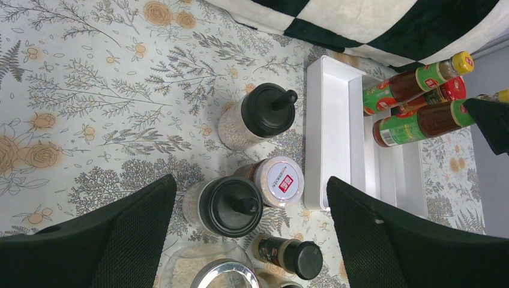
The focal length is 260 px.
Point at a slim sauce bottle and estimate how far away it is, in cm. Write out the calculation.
Position in the image: (407, 85)
Edge pixels: (412, 70), (421, 94)
Size in the image = √((421 - 412)² + (94 - 70)²) = 26 px
Actual size ≈ 4.1 cm
Distance = focal length · actual size / size in the image = 260 · 4.1 / 26 = 41.0 cm
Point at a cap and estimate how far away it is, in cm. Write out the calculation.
Position in the image: (268, 109)
Edge pixels: (265, 137), (271, 83)
Size in the image = √((271 - 265)² + (137 - 83)²) = 54 px
Actual size ≈ 6.4 cm
Distance = focal length · actual size / size in the image = 260 · 6.4 / 54 = 30.8 cm
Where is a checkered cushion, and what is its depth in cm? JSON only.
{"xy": [407, 33], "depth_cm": 43.6}
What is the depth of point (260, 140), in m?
0.327
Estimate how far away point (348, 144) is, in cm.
49.3
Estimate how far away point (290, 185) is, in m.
0.305
